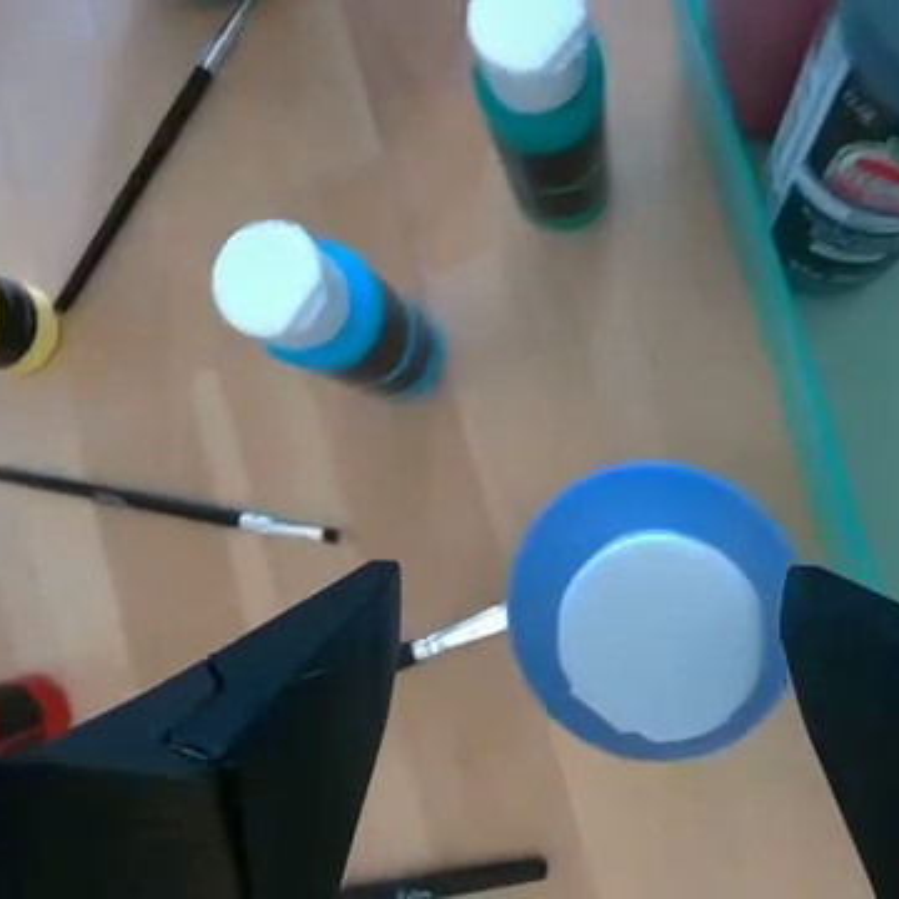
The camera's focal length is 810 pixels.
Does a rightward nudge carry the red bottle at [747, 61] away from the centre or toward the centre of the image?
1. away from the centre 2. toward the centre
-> 1.
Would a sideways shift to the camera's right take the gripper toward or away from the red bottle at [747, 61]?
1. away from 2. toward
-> 2.
